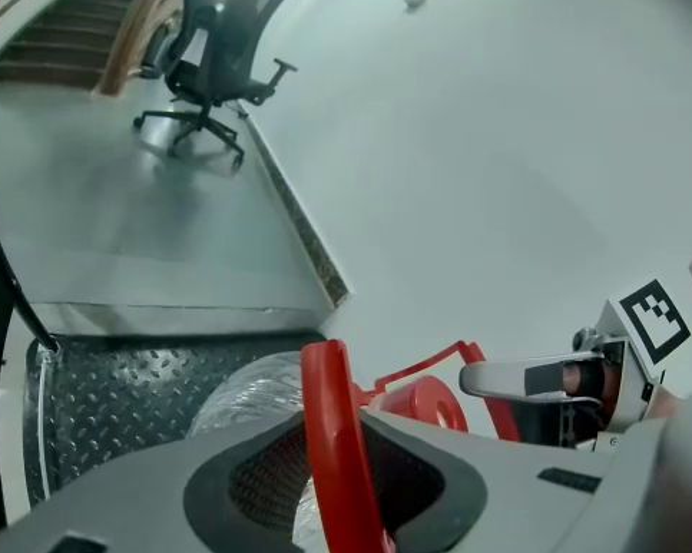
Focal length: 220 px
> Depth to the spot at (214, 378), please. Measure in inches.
Roughly 19.1in from the viewpoint.
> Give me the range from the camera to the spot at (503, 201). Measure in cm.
Roughly 49.1cm.
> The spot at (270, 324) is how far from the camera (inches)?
It's 26.4in away.
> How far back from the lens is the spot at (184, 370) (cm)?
Close to 44.6cm.
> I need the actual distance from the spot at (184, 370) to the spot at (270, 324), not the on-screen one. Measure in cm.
Just about 29.6cm.
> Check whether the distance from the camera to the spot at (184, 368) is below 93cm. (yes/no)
yes
